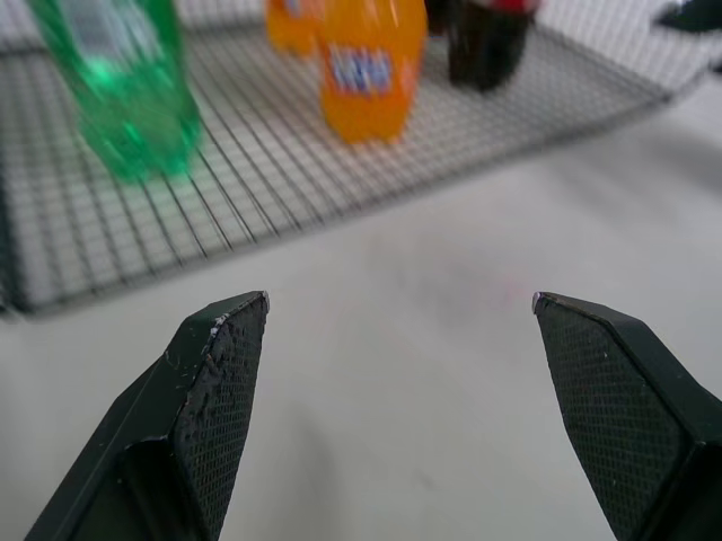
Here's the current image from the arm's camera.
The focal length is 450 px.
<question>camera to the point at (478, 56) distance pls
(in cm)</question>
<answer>Its depth is about 34.3 cm.</answer>
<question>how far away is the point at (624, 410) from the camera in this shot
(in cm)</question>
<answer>The camera is 6.9 cm from the point at (624, 410).</answer>
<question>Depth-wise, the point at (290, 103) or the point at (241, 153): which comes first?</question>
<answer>I'd say the point at (241, 153).</answer>
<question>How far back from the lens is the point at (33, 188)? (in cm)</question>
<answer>Its depth is about 24.7 cm.</answer>
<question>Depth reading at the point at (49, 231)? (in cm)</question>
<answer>Looks like 22.5 cm.</answer>
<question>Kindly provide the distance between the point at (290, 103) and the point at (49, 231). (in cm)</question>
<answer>Around 18.6 cm, point to point.</answer>
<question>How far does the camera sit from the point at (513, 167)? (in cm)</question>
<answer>Close to 30.5 cm.</answer>
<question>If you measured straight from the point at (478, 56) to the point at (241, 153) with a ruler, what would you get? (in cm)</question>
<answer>20.0 cm</answer>
